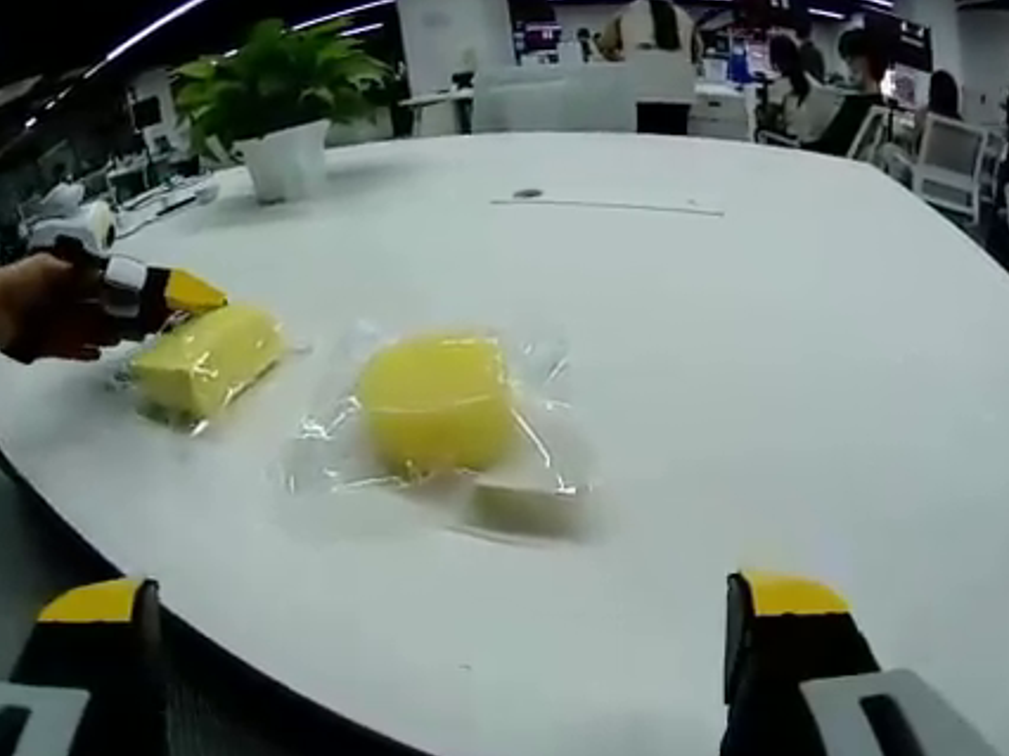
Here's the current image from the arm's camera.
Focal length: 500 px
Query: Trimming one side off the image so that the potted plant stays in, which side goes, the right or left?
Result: right
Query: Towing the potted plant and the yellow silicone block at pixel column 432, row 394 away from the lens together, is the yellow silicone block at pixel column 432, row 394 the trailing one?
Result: yes
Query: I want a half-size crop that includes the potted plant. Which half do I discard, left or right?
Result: right
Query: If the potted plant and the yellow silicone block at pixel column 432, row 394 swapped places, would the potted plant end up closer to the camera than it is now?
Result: yes
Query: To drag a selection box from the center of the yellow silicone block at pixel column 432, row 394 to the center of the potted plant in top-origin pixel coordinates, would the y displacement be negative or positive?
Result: negative
